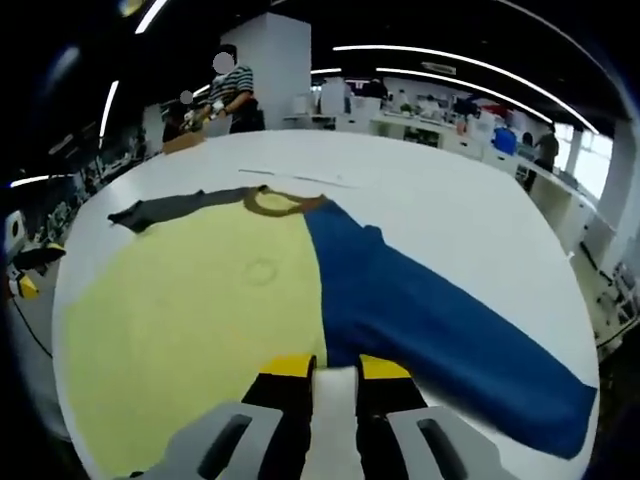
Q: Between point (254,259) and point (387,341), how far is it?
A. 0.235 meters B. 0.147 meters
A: B
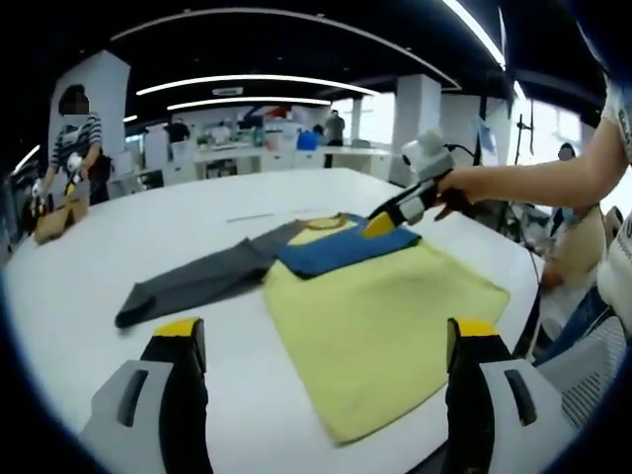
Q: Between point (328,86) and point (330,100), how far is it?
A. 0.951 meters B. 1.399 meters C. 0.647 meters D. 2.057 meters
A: C
